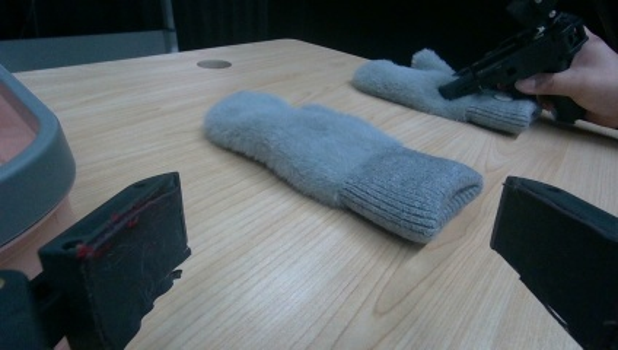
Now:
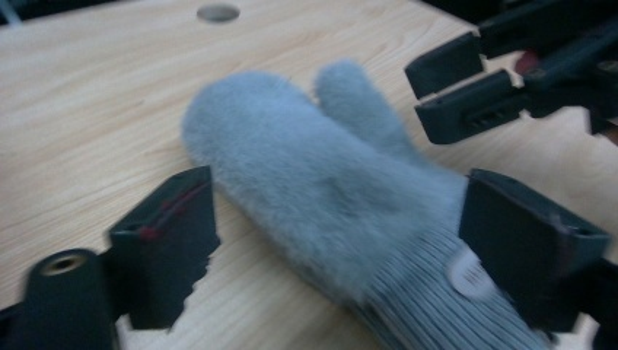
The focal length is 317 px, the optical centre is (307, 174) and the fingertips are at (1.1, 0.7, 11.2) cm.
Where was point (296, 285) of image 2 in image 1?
[300, 199]
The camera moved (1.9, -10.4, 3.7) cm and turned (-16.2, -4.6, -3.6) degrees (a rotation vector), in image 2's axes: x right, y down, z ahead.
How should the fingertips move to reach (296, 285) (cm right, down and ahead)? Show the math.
Match in image 1: (300, 199)
Lens distortion: small
Corrected for the turn = (300, 199) rotated by (16.2, 4.6, 3.6) degrees = (327, 109)
Parallax in y = 109 - 285 = -176 px
Pixels from centre = 109 - 174 = -65 px
Depth = (focal length * move down - pixels from centre * move ahead) / parallax = (317 * (-10.4) - (-65) * 3.7) / (-176) = (-3296.8 - (-240.5)) / (-176) = -3056.3 / (-176) = 17.4 cm
Right of the camera = (x - centre x) * depth / focal length = (296 - 307) * 17.4 / 317 = -0.6 cm
Down from the camera = (y - centre y) * depth / focal length = (285 - 174) * 17.4 / 317 = 6.1 cm
Offset = (right, down, depth) - fingertips = (-0.6, 6.1, 17.4) - (1.1, 0.7, 11.2) = (-1.7, 5.4, 6.2) cm
Between the fingers? no
